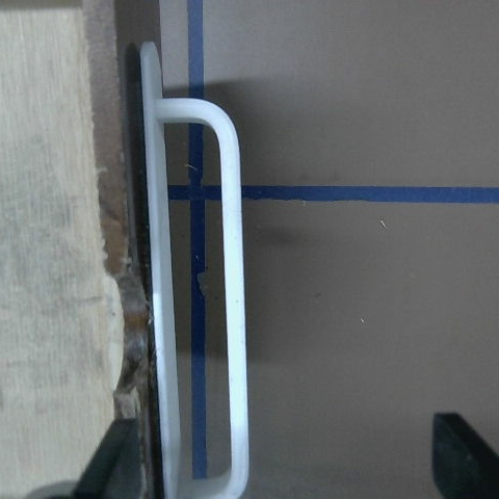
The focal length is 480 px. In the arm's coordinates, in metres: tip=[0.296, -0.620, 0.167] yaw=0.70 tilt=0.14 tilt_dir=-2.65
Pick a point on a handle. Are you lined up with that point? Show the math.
Handle: at (159, 109)
Spot straight below the gripper: (298, 319)
Offset right in the image ≈ -0.047 m
Offset up in the image ≈ 0.110 m
Image right, in the arm's axes = (cos(yaw), sin(yaw)) = (cos(0.70), sin(0.70)) = (0.765, 0.644)
Image up, in the arm's axes = (-sin(yaw), cos(yaw)) = (-0.644, 0.765)
Move = offset right × image right + offset up × image up = -0.047 × (0.765, 0.644) + 0.110 × (-0.644, 0.765) = (-0.107, 0.054) m
New position = tip + move = (0.296, -0.620) + (-0.107, 0.054) = (0.189, -0.566) m
Distance to move = √((-0.107)² + 0.054²) = 0.120 m
Lined up (within 0.02 m)? 0.120 ≥ 0.02, so no
